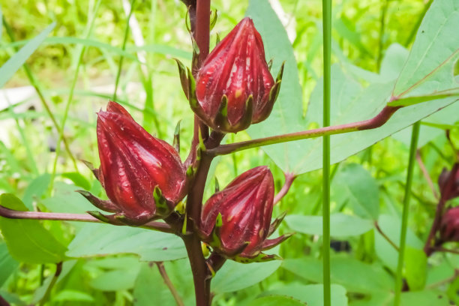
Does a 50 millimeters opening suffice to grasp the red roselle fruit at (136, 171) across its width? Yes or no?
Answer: yes
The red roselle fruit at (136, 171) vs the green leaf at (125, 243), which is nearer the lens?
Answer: I'd say the red roselle fruit.
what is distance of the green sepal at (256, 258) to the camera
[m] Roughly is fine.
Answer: The depth is 0.23 meters.
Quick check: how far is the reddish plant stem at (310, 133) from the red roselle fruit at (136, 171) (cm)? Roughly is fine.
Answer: roughly 6 centimeters
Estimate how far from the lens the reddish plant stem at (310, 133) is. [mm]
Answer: 217 millimeters from the camera.
